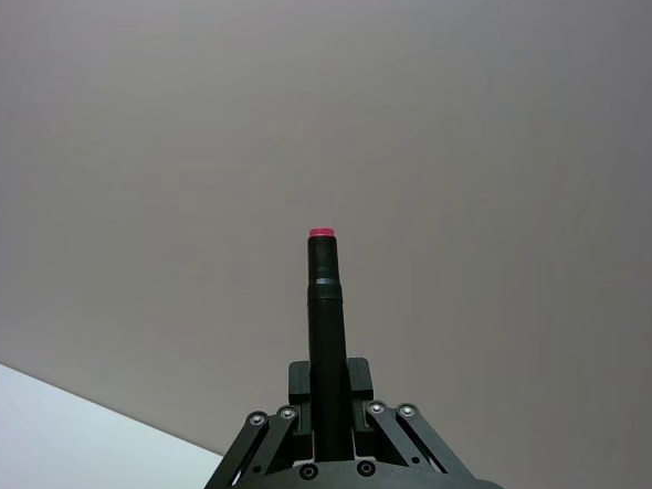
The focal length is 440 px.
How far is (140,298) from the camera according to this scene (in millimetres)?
456

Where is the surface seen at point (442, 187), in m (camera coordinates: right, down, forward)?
(0.094, -0.046, 0.353)

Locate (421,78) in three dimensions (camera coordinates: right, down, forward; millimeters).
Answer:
(76, -132, 346)

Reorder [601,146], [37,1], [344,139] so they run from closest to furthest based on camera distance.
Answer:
1. [601,146]
2. [344,139]
3. [37,1]

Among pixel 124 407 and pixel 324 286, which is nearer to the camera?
pixel 324 286

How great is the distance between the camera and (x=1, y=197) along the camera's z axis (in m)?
0.489

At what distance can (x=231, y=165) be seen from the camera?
40.5cm

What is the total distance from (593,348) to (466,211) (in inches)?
5.49

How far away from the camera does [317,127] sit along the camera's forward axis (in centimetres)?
37.6

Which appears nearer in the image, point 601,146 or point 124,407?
point 601,146

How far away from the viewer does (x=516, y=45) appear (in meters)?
0.324

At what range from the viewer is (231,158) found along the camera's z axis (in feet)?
1.325

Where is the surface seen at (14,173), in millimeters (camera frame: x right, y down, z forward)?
(-348, -79, 478)

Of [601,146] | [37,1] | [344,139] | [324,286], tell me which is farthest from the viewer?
[37,1]

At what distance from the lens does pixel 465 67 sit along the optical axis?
0.335m

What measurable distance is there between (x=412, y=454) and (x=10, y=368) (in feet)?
1.928

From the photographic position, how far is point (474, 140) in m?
0.342

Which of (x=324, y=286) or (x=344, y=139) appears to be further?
(x=344, y=139)

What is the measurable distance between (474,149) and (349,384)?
0.836 ft

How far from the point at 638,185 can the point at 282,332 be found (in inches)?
12.21

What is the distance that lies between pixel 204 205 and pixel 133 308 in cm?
14.4

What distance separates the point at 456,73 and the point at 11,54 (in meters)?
0.455

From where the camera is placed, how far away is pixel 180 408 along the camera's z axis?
0.458 m
